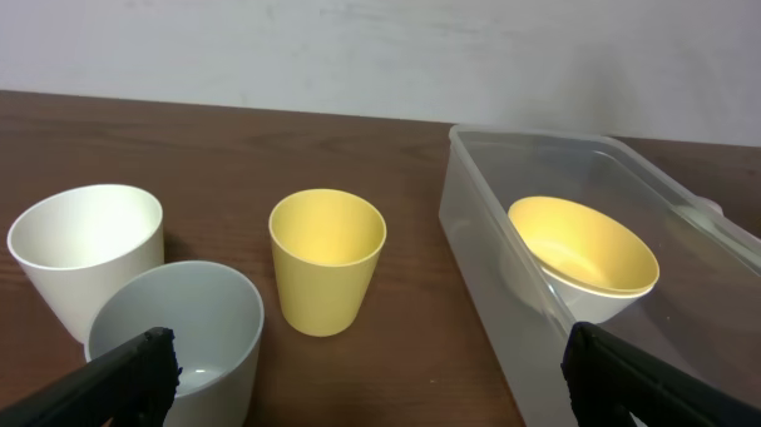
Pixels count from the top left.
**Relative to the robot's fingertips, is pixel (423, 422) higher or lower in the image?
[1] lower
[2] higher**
[1] lower

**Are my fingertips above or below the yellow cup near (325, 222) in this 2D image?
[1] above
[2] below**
[2] below

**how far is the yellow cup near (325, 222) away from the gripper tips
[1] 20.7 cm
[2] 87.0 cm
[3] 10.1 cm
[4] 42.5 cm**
[1] 20.7 cm

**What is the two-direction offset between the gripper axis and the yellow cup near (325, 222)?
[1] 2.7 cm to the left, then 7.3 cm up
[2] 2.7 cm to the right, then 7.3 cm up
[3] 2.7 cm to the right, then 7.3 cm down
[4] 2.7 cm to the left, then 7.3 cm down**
[4] 2.7 cm to the left, then 7.3 cm down

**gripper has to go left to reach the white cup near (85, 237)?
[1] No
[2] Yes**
[2] Yes

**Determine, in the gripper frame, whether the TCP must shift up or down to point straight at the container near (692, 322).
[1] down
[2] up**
[1] down

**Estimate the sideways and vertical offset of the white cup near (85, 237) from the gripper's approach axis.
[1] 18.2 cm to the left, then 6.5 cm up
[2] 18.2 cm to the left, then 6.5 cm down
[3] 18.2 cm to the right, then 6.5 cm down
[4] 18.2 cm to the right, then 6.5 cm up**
[2] 18.2 cm to the left, then 6.5 cm down

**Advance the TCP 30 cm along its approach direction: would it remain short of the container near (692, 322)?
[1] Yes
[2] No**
[2] No

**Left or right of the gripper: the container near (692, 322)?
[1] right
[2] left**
[1] right

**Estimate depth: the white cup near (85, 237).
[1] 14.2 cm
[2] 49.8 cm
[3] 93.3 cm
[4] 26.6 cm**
[4] 26.6 cm

